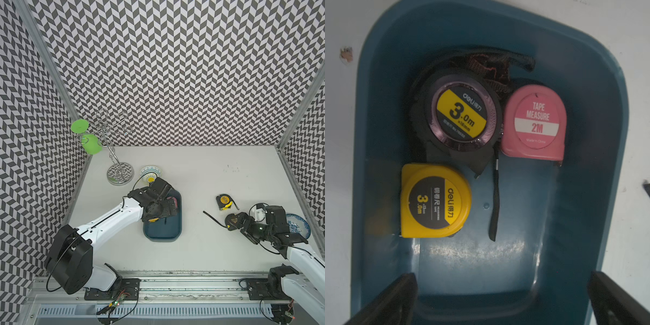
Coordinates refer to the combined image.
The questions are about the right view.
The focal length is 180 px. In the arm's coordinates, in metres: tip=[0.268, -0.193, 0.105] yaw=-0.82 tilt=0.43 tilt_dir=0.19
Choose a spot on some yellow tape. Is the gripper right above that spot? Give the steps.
Yellow tape: at (434, 200)
Where the gripper would land: (469, 215)
Offset right in the picture ≈ -0.031 m
Offset up in the picture ≈ 0.025 m
Picture right, in the arm's axes = (cos(yaw), sin(yaw)) = (cos(-0.82), sin(-0.82)) = (0.682, -0.731)
Picture up, in the arm's axes = (-sin(yaw), cos(yaw)) = (0.731, 0.682)
Move = offset right × picture right + offset up × picture up = -0.031 × (0.682, -0.731) + 0.025 × (0.731, 0.682) = (-0.003, 0.040) m
Goal = tip + move = (0.268, -0.193) + (-0.003, 0.040) = (0.265, -0.153) m
Length of the move = √((-0.003)² + 0.040²) = 0.040 m
Lined up (within 0.02 m)? 0.040 ≥ 0.02, so no
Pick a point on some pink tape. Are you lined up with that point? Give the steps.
Pink tape: at (535, 121)
Where the gripper would land: (469, 215)
Offset right in the picture ≈ 0.052 m
Offset up in the picture ≈ 0.083 m
Picture right, in the arm's axes = (cos(yaw), sin(yaw)) = (cos(-0.82), sin(-0.82)) = (0.682, -0.731)
Picture up, in the arm's axes = (-sin(yaw), cos(yaw)) = (0.731, 0.682)
Move = offset right × picture right + offset up × picture up = 0.052 × (0.682, -0.731) + 0.083 × (0.731, 0.682) = (0.096, 0.019) m
Goal = tip + move = (0.268, -0.193) + (0.096, 0.019) = (0.364, -0.174) m
Length of the move = √(0.096² + 0.019²) = 0.098 m
Lined up (within 0.02 m)? 0.098 ≥ 0.02, so no
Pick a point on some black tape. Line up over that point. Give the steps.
Black tape: at (460, 118)
Where the gripper would land: (469, 215)
Offset right in the picture ≈ -0.011 m
Offset up in the picture ≈ 0.082 m
Picture right, in the arm's axes = (cos(yaw), sin(yaw)) = (cos(-0.82), sin(-0.82)) = (0.682, -0.731)
Picture up, in the arm's axes = (-sin(yaw), cos(yaw)) = (0.731, 0.682)
Move = offset right × picture right + offset up × picture up = -0.011 × (0.682, -0.731) + 0.082 × (0.731, 0.682) = (0.052, 0.064) m
Goal = tip + move = (0.268, -0.193) + (0.052, 0.064) = (0.320, -0.129) m
Length of the move = √(0.052² + 0.064²) = 0.082 m
Lined up to begin with (within 0.02 m)? 0.082 ≥ 0.02, so no
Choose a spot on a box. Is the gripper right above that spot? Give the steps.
Box: at (612, 140)
Where the gripper would land: (469, 215)
Offset right in the picture ≈ 0.103 m
Offset up in the picture ≈ 0.068 m
Picture right, in the arm's axes = (cos(yaw), sin(yaw)) = (cos(-0.82), sin(-0.82)) = (0.682, -0.731)
Picture up, in the arm's axes = (-sin(yaw), cos(yaw)) = (0.731, 0.682)
Move = offset right × picture right + offset up × picture up = 0.103 × (0.682, -0.731) + 0.068 × (0.731, 0.682) = (0.120, -0.029) m
Goal = tip + move = (0.268, -0.193) + (0.120, -0.029) = (0.388, -0.222) m
Length of the move = √(0.120² + (-0.029)²) = 0.123 m
Lined up (within 0.02 m)? 0.123 ≥ 0.02, so no
